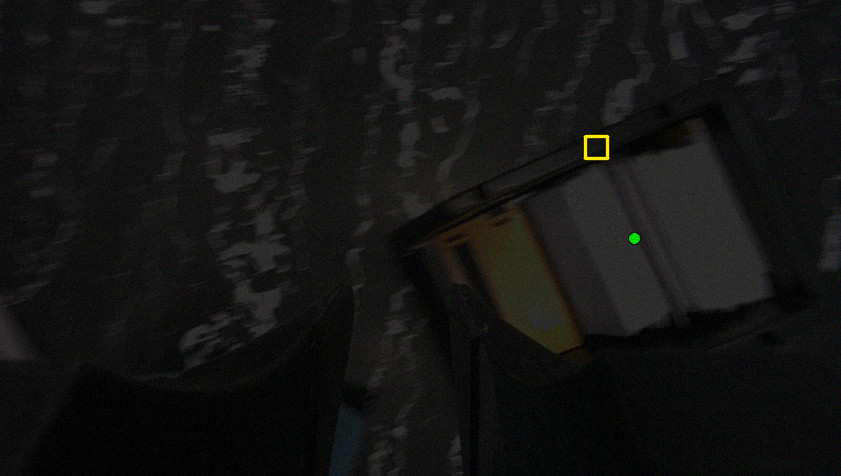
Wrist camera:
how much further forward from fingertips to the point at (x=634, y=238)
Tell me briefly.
About 5.6 centimeters, forward only.
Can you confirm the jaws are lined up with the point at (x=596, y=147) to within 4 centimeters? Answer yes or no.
No.
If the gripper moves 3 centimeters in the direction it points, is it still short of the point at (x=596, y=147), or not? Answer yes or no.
Yes.
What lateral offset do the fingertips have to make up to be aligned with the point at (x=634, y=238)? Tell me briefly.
Maybe 11.6 centimeters to the right.
